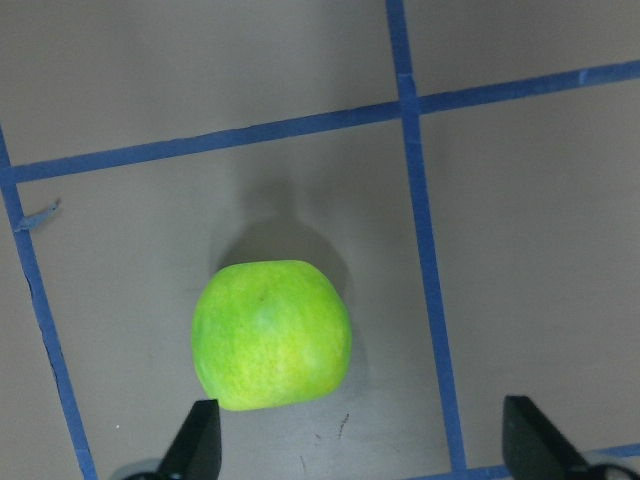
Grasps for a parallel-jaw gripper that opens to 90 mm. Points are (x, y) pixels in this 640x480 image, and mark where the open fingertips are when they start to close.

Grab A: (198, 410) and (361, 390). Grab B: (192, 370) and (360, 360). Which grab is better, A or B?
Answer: B

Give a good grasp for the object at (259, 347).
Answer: [[186, 334], [356, 318]]

